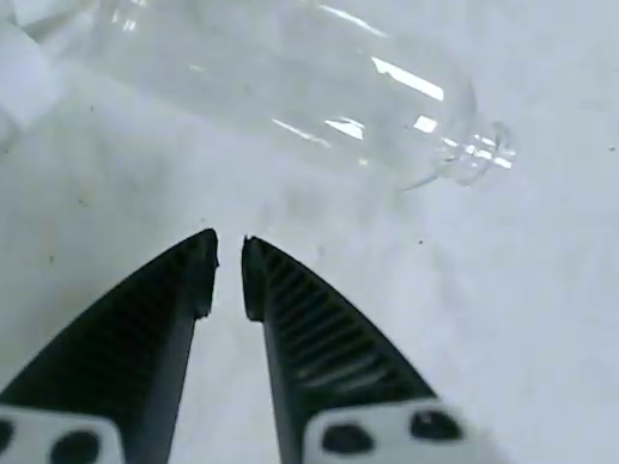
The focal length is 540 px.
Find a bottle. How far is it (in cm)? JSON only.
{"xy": [210, 29], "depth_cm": 16.8}
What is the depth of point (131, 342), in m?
0.097
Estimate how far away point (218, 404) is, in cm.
16.0
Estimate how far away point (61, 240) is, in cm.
15.4
